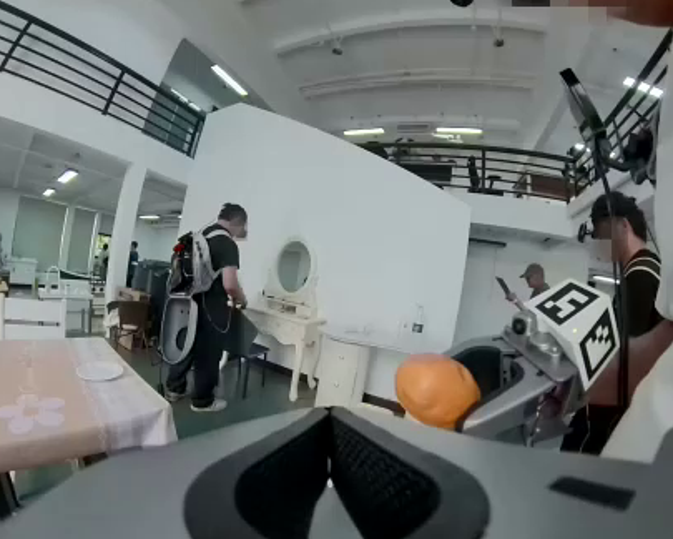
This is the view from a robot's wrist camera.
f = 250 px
How far does the camera sit from the surface at [155, 346]? The depth is 2.47 metres.
the surface at [138, 306] or the surface at [441, 172] nearer to camera Looks like the surface at [138, 306].
The surface at [554, 356]: less than 0.1 metres from camera? Nope
Which of the surface at [311, 275] and the surface at [251, 79] is at the greater distance from the camera? The surface at [251, 79], it's more distant.
